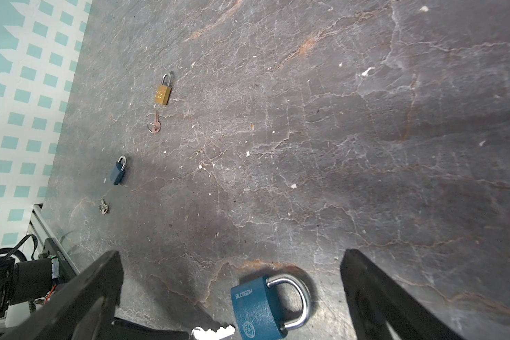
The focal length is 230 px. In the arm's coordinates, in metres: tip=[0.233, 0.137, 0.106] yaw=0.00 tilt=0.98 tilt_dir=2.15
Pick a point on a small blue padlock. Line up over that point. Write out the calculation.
Small blue padlock: at (255, 299)
Spot straight below the gripper: (315, 242)
Offset right in the picture ≈ -0.046 m
Offset up in the picture ≈ -0.039 m
Picture right, in the arm's axes = (cos(yaw), sin(yaw)) = (cos(0.00), sin(0.00)) = (1.000, 0.000)
Picture up, in the arm's axes = (-sin(yaw), cos(yaw)) = (0.000, 1.000)
Move = offset right × picture right + offset up × picture up = -0.046 × (1.000, 0.000) + (-0.039) × (0.000, 1.000) = (-0.046, -0.039) m
Target = tip + move = (0.233, 0.137) + (-0.046, -0.039) = (0.187, 0.098) m
Distance to move = √((-0.046)² + (-0.039)²) = 0.060 m
Lined up before the move (within 0.02 m)? 0.060 ≥ 0.02, so no
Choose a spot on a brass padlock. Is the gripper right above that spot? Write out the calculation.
Brass padlock: at (163, 90)
Spot straight below the gripper: (315, 242)
Offset right in the picture ≈ -0.185 m
Offset up in the picture ≈ 0.169 m
Picture right, in the arm's axes = (cos(yaw), sin(yaw)) = (cos(0.00), sin(0.00)) = (1.000, 0.000)
Picture up, in the arm's axes = (-sin(yaw), cos(yaw)) = (0.000, 1.000)
Move = offset right × picture right + offset up × picture up = -0.185 × (1.000, 0.000) + 0.169 × (0.000, 1.000) = (-0.185, 0.169) m
Target = tip + move = (0.233, 0.137) + (-0.185, 0.169) = (0.048, 0.306) m
Distance to move = √((-0.185)² + 0.169²) = 0.251 m
Lined up (within 0.02 m)? 0.251 ≥ 0.02, so no
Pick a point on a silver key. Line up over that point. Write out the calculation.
Silver key: at (209, 337)
Spot straight below the gripper: (315, 242)
Offset right in the picture ≈ -0.106 m
Offset up in the picture ≈ -0.081 m
Picture right, in the arm's axes = (cos(yaw), sin(yaw)) = (cos(0.00), sin(0.00)) = (1.000, 0.000)
Picture up, in the arm's axes = (-sin(yaw), cos(yaw)) = (0.000, 1.000)
Move = offset right × picture right + offset up × picture up = -0.106 × (1.000, 0.000) + (-0.081) × (0.000, 1.000) = (-0.106, -0.081) m
Target = tip + move = (0.233, 0.137) + (-0.106, -0.081) = (0.127, 0.056) m
Distance to move = √((-0.106)² + (-0.081)²) = 0.133 m
Lined up before the move (within 0.02 m)? 0.133 ≥ 0.02, so no
